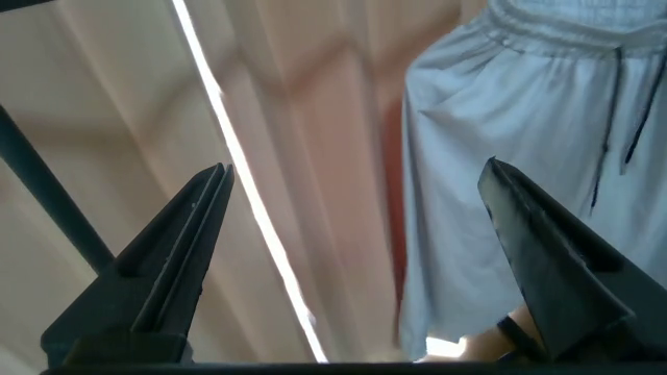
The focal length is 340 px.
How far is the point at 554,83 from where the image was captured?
1.463 ft

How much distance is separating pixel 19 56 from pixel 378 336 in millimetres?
904

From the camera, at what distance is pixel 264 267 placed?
619 mm

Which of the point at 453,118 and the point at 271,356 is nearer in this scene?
the point at 453,118

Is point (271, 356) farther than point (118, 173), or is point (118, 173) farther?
point (271, 356)

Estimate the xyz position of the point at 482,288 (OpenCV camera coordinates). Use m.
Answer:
(0.308, 0.210, 0.695)

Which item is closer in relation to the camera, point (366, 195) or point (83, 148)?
point (83, 148)

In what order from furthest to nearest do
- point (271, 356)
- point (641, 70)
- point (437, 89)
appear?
1. point (271, 356)
2. point (437, 89)
3. point (641, 70)

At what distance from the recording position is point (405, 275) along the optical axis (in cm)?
78.3

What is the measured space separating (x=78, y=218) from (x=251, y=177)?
247 millimetres

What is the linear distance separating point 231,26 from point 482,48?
33.0 cm

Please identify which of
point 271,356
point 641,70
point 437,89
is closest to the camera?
point 641,70

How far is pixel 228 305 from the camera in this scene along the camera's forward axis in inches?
27.40

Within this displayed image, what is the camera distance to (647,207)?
0.45m

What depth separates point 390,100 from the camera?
0.62m

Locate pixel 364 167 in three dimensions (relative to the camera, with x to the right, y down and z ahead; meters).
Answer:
(0.057, -0.033, 0.598)

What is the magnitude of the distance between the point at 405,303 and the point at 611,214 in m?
0.47

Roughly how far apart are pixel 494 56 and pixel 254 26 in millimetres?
325

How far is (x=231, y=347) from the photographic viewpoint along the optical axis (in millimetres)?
736

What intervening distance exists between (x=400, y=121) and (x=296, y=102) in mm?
208

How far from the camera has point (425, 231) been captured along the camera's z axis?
712 mm

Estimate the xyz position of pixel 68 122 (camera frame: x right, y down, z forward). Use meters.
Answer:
(-0.319, -0.077, 0.410)

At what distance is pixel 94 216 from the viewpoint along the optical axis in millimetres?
452
